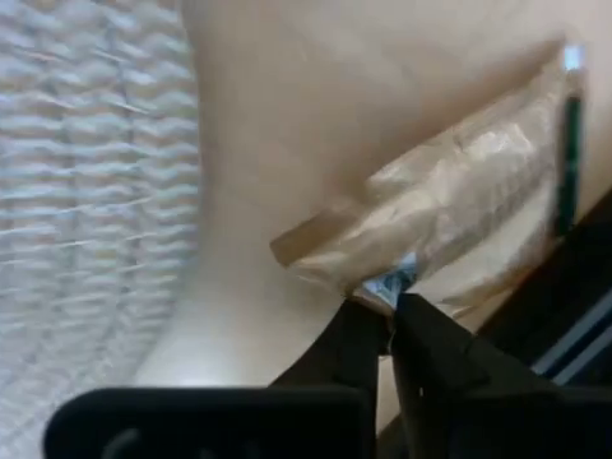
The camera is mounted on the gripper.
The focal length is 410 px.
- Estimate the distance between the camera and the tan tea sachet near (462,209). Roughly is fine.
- 96 millimeters
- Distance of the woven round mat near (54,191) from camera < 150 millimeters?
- yes
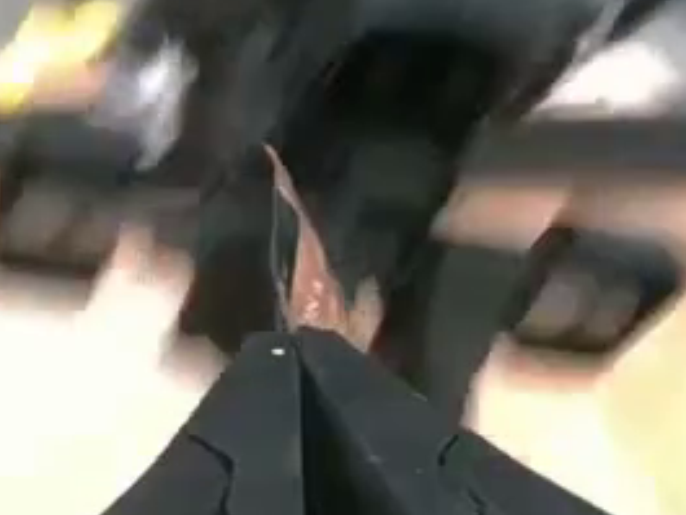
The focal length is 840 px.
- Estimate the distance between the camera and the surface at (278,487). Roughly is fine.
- 67 millimeters
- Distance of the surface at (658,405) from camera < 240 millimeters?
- no
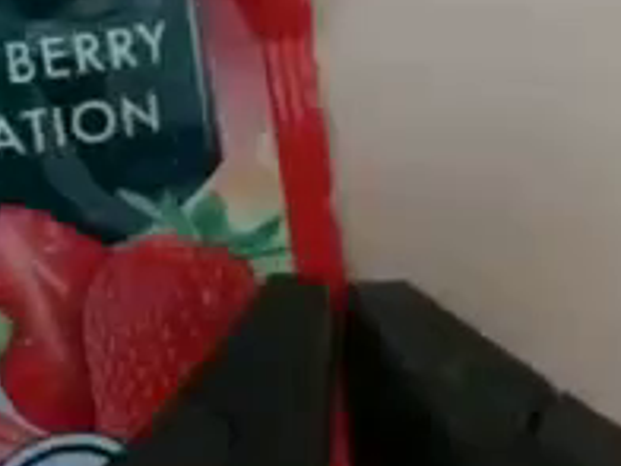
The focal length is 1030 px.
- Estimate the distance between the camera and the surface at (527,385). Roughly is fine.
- 79 millimeters
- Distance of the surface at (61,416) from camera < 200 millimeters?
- yes
